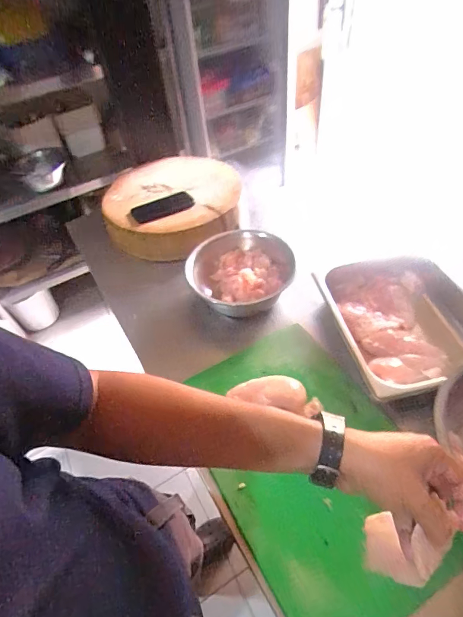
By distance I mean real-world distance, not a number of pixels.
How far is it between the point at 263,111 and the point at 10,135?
1.190 meters

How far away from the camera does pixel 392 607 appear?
45.3 cm

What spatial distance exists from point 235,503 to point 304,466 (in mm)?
260

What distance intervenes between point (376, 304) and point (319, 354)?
0.615 feet

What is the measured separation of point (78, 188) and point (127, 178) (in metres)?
0.680

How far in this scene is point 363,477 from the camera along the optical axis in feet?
1.068

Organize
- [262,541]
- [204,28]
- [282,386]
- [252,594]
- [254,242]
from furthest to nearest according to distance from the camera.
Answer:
[204,28] > [252,594] > [254,242] > [282,386] > [262,541]

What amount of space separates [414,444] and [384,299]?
1.600 feet

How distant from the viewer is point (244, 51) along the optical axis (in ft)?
4.815

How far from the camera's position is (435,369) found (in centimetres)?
65.6

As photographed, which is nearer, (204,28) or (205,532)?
(205,532)

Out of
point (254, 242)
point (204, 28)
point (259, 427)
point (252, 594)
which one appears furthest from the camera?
point (204, 28)

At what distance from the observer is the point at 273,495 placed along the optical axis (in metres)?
0.552

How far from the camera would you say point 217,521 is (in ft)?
4.154

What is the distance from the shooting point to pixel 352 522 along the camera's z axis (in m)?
0.515

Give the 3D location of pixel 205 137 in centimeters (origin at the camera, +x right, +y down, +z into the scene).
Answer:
(-13.4, -88.7, 191.3)

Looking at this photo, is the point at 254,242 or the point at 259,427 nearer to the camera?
the point at 259,427

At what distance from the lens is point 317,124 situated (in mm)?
2494

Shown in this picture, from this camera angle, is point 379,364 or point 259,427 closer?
point 259,427

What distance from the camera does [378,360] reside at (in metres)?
0.683

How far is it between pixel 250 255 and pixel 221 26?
1.178 meters

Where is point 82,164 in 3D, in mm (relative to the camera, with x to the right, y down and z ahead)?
(-727, -704, 1800)

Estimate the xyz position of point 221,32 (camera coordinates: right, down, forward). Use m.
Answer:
(-0.040, -1.140, 1.521)
